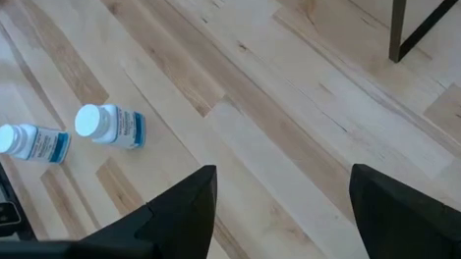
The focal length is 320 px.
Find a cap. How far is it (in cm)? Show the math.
Location: (90, 119)
Opposite edges: (91, 104), (91, 136)
Apparent span = 136 - 104 = 32 px
True span ~ 3.9 cm
Depth = focal length * true span / apparent span = 320 * 3.9 / 32 = 39.0 cm
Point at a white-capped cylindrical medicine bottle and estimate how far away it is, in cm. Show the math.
Location: (110, 124)
Opposite edges: (76, 118), (145, 131)
Apparent span = sqrt((145 - 76)**2 + (131 - 118)**2) = 70 px
True span ~ 8.8 cm
Depth = focal length * true span / apparent span = 320 * 8.8 / 70 = 40.2 cm
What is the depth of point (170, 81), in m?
0.446
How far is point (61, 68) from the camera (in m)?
0.532
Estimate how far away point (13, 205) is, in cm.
49.0
